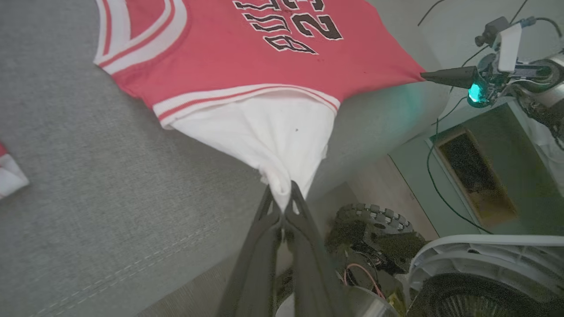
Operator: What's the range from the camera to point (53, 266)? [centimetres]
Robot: 12.5
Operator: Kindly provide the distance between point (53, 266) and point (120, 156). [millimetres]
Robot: 79
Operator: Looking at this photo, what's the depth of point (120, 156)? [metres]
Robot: 0.152
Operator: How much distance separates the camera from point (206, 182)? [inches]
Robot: 7.2
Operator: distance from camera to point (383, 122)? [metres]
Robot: 0.349
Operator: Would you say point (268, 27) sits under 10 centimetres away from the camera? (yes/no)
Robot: No.
